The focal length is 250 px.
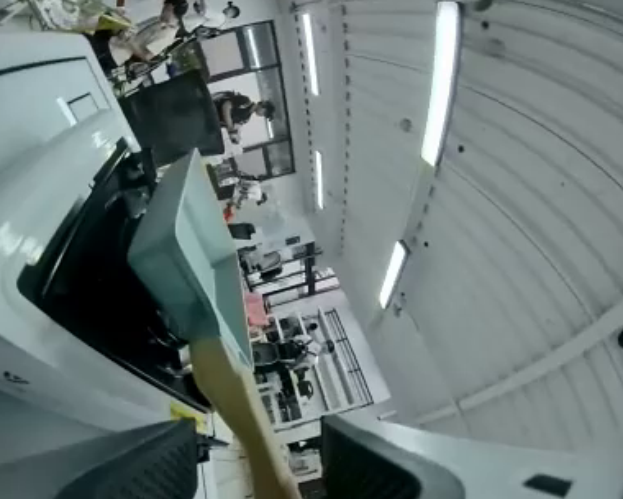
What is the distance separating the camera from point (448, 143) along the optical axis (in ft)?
7.162

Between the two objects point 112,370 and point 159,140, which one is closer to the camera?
point 112,370

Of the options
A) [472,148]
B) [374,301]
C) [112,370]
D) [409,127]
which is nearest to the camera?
[112,370]

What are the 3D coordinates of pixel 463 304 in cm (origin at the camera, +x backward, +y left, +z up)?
(-246.5, -162.0, -51.8)

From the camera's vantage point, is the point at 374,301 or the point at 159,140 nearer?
the point at 159,140

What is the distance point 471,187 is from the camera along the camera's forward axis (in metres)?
2.099

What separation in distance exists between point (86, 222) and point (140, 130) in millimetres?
1503

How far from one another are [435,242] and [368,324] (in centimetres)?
248.3

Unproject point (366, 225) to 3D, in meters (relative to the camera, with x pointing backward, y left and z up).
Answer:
(-4.319, -0.933, 0.412)

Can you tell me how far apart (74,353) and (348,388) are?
4308 millimetres

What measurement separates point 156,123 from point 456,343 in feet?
11.177

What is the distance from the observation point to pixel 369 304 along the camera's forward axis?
4564mm

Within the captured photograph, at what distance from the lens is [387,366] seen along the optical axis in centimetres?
417.8

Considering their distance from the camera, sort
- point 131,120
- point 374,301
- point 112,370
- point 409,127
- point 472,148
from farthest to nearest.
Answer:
point 374,301
point 409,127
point 472,148
point 131,120
point 112,370

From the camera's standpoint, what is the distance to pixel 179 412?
0.175 meters

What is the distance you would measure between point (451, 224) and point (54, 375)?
2.845m

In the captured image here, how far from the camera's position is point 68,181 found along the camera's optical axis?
12.6 cm

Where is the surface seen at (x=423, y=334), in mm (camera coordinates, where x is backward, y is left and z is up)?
(-3248, -1591, -1107)

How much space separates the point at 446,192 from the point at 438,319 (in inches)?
58.74

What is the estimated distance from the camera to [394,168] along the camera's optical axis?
314.3 cm

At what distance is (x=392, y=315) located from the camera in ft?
12.799

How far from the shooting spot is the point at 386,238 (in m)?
3.784

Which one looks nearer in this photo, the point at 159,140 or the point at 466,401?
the point at 159,140
